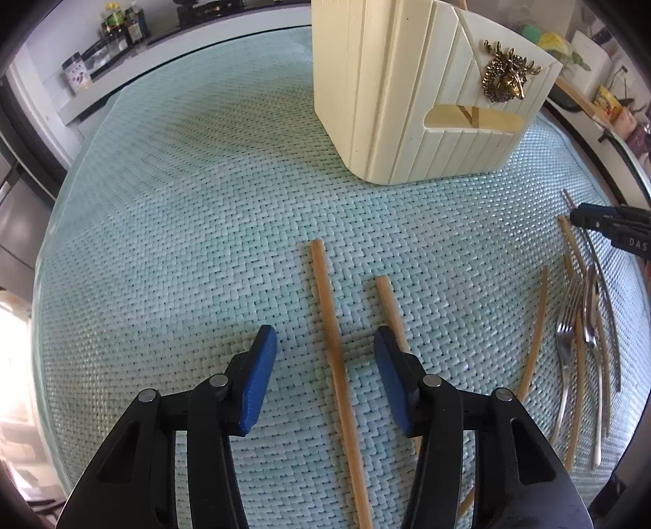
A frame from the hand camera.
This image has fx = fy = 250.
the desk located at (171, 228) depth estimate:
153 millimetres
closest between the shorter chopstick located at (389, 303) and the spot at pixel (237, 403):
The spot at pixel (237, 403)
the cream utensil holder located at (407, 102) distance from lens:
104 millimetres
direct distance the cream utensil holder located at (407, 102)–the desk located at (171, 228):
168 millimetres
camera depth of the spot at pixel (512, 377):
113 millimetres
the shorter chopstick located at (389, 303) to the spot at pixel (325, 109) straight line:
148 millimetres
